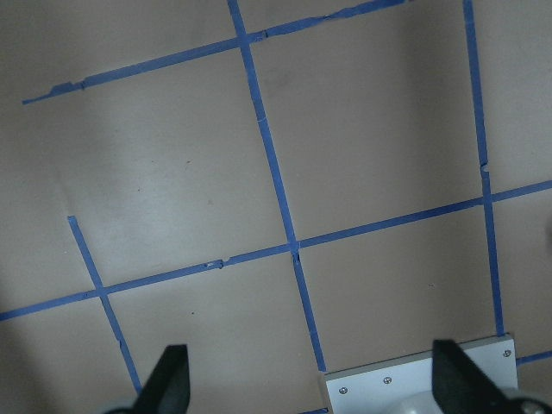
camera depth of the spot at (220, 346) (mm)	529
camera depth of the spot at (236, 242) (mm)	490
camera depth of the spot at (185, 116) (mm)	447
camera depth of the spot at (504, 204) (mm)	484
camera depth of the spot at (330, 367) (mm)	542
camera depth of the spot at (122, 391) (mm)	545
